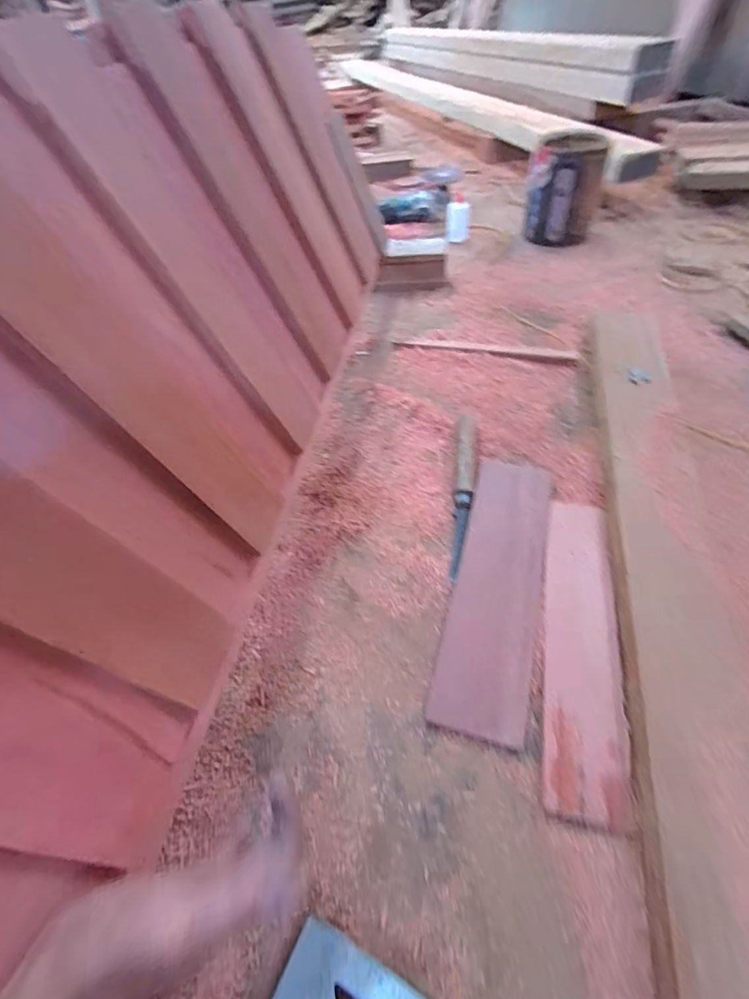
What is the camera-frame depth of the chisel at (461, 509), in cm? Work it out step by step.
Edges: (462, 415), (454, 581)
Actual size parallel to the image plane ≈ 23.1 cm
Size in the image = √((462 - 454)² + (581 - 415)²) = 166 px
Focal length ≈ 440 px
Depth = focal length · actual size / size in the image = 440 · 23.1 / 166 = 61.2 cm
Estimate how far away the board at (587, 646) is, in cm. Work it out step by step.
Edges: (572, 504), (587, 827)
Actual size parallel to the image plane ≈ 35.2 cm
Size in the image = √((587 - 572)² + (827 - 504)²) = 323 px
Depth = focal length · actual size / size in the image = 440 · 35.2 / 323 = 48.0 cm
